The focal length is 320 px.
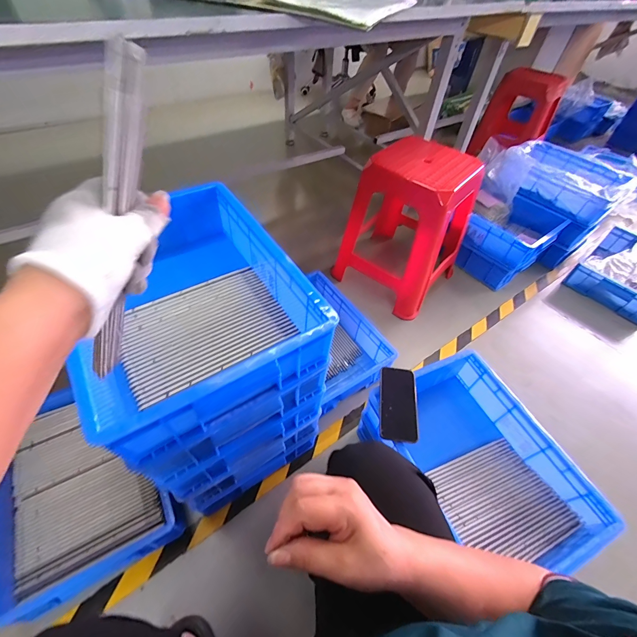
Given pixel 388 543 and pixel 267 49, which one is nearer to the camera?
pixel 388 543

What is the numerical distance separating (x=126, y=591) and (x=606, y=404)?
1.313 m

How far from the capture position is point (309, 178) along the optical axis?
1.843 metres

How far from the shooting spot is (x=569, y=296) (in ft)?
4.104

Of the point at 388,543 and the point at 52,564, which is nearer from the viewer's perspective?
the point at 388,543

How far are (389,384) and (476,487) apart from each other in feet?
0.888

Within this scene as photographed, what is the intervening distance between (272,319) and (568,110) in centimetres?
248.0

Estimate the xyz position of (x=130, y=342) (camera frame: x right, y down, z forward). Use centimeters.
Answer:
(-28.7, 3.7, 49.0)

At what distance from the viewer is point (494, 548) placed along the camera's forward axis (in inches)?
23.01

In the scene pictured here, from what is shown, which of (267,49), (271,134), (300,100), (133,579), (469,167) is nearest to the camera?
(133,579)

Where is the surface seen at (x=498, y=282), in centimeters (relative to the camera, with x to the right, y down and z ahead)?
(66.7, -13.4, 119.2)

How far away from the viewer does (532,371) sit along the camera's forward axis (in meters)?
1.016

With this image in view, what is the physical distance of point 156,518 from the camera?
663 millimetres

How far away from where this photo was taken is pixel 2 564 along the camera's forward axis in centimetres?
57.1

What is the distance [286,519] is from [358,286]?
36.87 inches

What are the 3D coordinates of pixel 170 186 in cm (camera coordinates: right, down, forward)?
(-94.3, -84.2, 206.0)

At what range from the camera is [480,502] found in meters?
0.647

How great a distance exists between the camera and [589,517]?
1.987ft

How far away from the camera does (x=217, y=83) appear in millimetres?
2105

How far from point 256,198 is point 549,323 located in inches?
69.78

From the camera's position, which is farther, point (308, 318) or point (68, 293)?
point (308, 318)

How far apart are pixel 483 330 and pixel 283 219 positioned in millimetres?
1527

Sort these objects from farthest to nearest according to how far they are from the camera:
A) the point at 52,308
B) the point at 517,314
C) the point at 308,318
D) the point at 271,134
1. the point at 271,134
2. the point at 517,314
3. the point at 308,318
4. the point at 52,308
